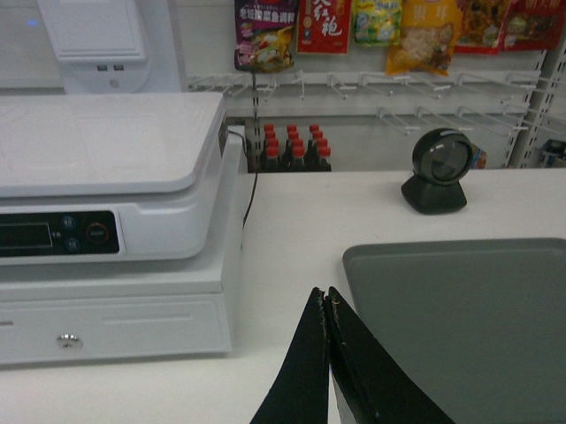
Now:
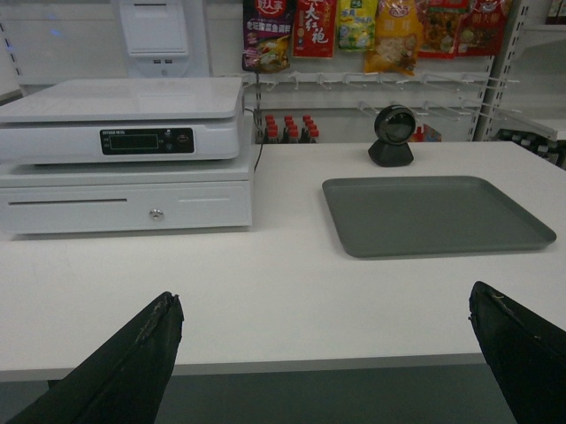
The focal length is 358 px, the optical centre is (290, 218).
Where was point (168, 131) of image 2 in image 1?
[68, 217]
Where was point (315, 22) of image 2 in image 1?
[325, 9]
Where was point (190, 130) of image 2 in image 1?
[110, 214]
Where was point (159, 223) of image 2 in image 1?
[75, 352]
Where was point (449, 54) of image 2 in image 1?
[493, 48]
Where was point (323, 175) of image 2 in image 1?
[341, 230]
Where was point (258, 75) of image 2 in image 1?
[255, 76]
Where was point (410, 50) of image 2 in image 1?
[445, 44]
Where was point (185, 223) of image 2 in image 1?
[119, 353]
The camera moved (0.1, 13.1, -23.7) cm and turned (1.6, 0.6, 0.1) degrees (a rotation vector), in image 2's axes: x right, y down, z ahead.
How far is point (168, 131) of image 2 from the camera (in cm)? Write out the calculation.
Same point in image 1: (68, 217)
Lens distortion: small
Corrected for the turn = (68, 217) rotated by (-1.6, -0.6, -0.1) degrees = (63, 227)
Disparity in x = 63 - 168 = -105 px
Pixels from centre = 63 - 290 = -227 px
Depth = (focal length × move right - pixels from centre × move ahead) / disparity = (358 × 0.1 - (-227) × (-23.7)) / (-105) = (35.8 - 5379.9) / (-105) = -5344.1 / (-105) = 50.9 cm
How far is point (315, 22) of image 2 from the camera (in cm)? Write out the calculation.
Same point in image 1: (325, 9)
Lens distortion: small
Corrected for the turn = (325, 9) rotated by (-1.6, -0.6, -0.1) degrees = (320, 22)
Disparity in x = 320 - 315 = 5 px, too small to triangulate
Estimated depth ≈ 121.4 cm
